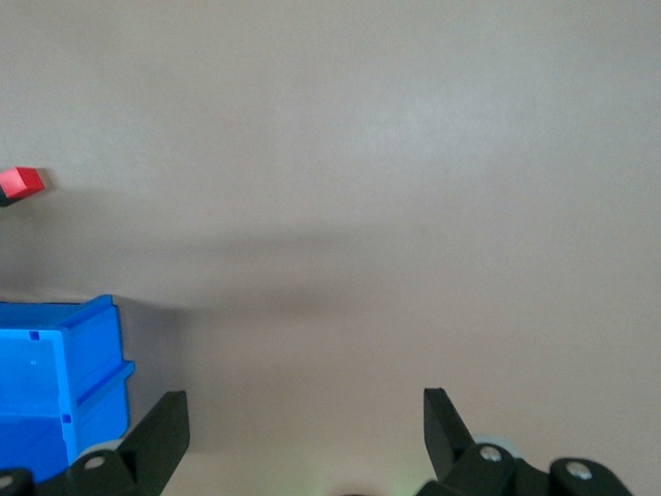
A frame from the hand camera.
**Give the depth of point x=483, y=239 relative to the camera. [inches] Leave out the unit.**
23.3

**Please report how much more distance separates the camera from point x=234, y=470 than from point x=430, y=411. [inches] Leave out the unit.**
22.0

**Please report the distance between the lens and point x=559, y=207. [inches] Leave out the unit.**
22.7

**Camera distance of point x=467, y=67? [inches] Leave out the unit.**
21.7

**Camera-to-point x=261, y=130 range? [inches] Leave out the unit.**
23.2

**Tell me the distance from the viewpoint to point x=225, y=129. [inches] Leave out the unit.**
23.3

